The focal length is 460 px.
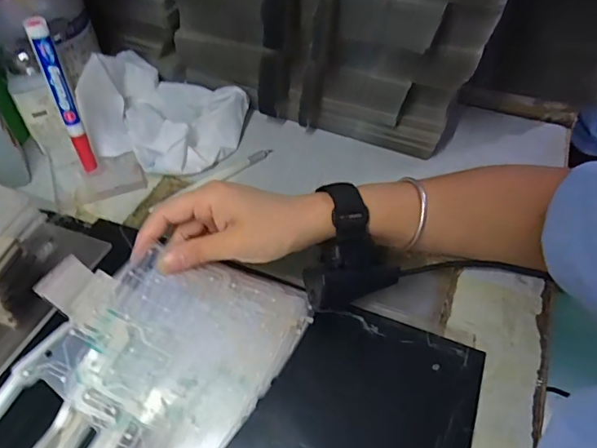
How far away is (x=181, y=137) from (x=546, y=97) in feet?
1.420

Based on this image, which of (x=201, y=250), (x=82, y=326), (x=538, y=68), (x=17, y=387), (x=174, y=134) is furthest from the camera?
(x=538, y=68)

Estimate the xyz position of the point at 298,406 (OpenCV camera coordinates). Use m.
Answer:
(0.000, 0.127, 0.310)

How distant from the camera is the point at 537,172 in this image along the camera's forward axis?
0.371m

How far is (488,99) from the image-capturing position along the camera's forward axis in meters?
0.555

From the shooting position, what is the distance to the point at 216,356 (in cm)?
32.4

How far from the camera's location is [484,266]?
38.5cm

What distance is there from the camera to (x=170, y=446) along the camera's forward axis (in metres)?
0.284

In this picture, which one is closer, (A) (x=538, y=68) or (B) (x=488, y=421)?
(B) (x=488, y=421)

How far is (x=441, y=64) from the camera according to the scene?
1.328 ft

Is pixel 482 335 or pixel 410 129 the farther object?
pixel 410 129

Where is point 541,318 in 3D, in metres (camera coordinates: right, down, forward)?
(0.192, 0.075, 0.356)

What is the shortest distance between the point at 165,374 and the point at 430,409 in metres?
0.185

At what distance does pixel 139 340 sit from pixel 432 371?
209mm

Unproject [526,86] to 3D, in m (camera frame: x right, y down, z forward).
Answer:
(0.267, -0.160, 0.546)

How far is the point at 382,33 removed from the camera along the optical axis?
404 millimetres

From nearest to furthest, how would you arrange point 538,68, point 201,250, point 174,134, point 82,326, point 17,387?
point 17,387, point 82,326, point 201,250, point 174,134, point 538,68

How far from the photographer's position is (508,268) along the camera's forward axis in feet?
1.257

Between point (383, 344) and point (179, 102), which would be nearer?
point (383, 344)

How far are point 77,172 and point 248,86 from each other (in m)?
0.204

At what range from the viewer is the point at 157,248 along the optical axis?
1.108ft

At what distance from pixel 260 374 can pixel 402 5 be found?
0.313 metres

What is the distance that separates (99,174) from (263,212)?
22.6 centimetres
